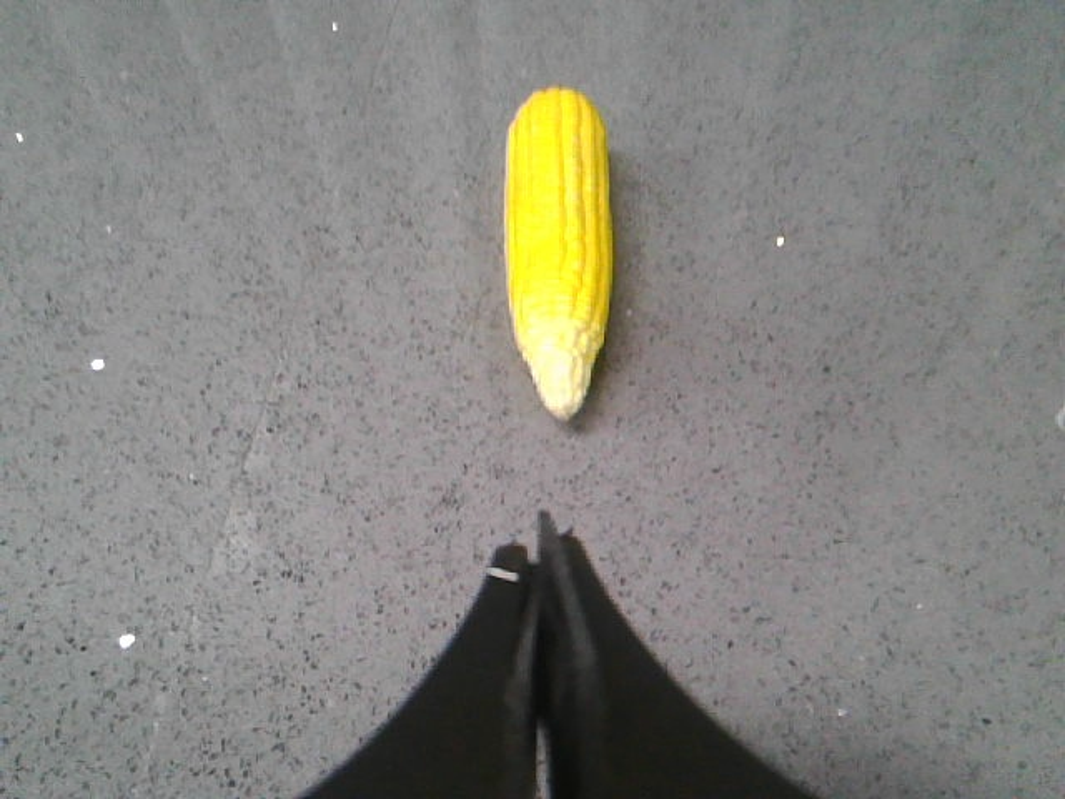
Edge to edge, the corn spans 45 millimeters.
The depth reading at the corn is 340 millimeters.
